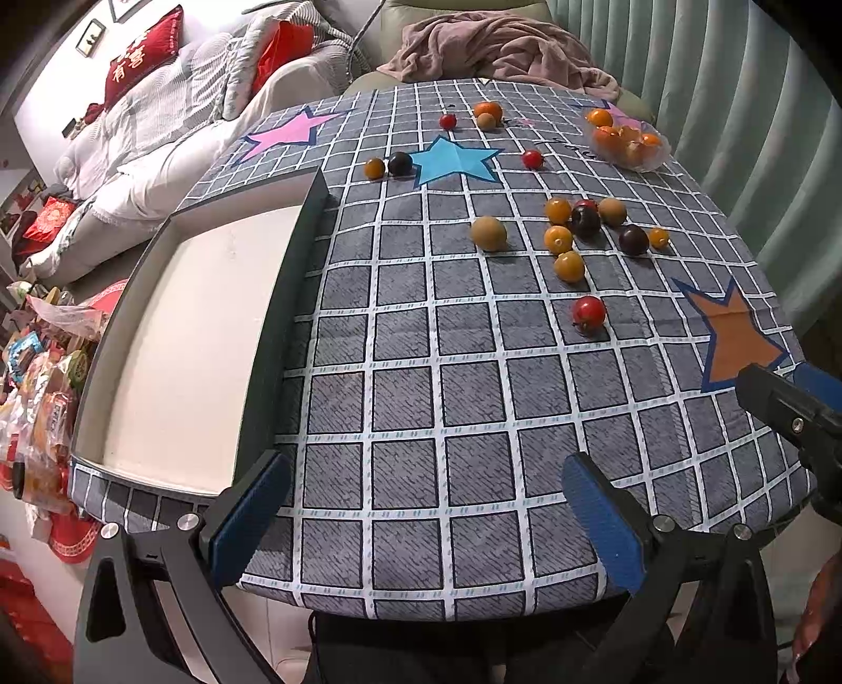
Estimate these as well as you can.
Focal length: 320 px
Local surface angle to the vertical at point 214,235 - 87 deg
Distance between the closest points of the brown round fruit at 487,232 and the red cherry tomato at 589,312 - 7.1 centimetres
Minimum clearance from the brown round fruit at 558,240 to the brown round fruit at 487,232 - 3.0 centimetres
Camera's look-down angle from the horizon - 59 deg
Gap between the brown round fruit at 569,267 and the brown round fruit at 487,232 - 3.9 centimetres
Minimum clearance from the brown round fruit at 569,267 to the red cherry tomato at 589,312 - 2.4 centimetres
